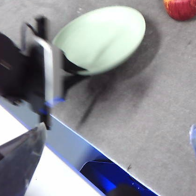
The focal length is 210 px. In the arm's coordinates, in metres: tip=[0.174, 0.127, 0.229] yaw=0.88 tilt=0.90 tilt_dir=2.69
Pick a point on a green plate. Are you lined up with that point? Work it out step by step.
Green plate: pixel (102, 36)
Spot straight below the gripper: (158, 174)
Offset right in the picture ≈ -0.098 m
Offset up in the picture ≈ 0.281 m
Picture right, in the arm's axes = (cos(yaw), sin(yaw)) = (cos(0.88), sin(0.88)) = (0.637, 0.771)
Picture up, in the arm's axes = (-sin(yaw), cos(yaw)) = (-0.771, 0.637)
Move = offset right × picture right + offset up × picture up = -0.098 × (0.637, 0.771) + 0.281 × (-0.771, 0.637) = (-0.279, 0.103) m
Goal = tip + move = (0.174, 0.127) + (-0.279, 0.103) = (-0.105, 0.230) m
Distance to move = √((-0.279)² + 0.103²) = 0.297 m
Lined up (within 0.02 m)? 0.297 ≥ 0.02, so no
